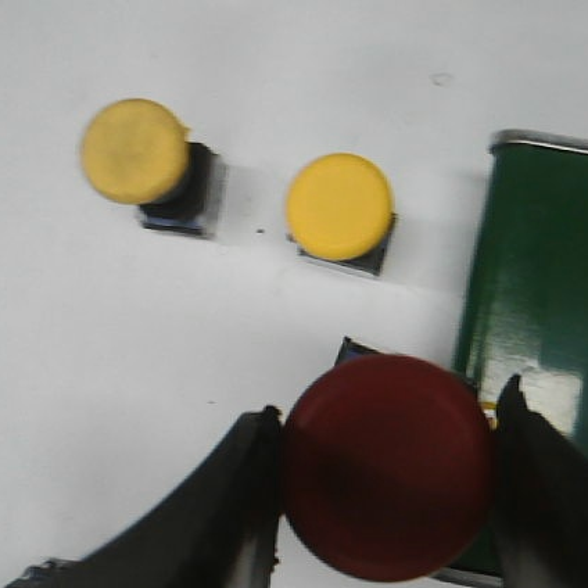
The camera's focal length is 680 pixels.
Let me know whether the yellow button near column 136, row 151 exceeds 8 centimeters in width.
no

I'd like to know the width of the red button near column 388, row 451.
3.6 centimeters

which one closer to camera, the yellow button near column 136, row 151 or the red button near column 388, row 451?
the red button

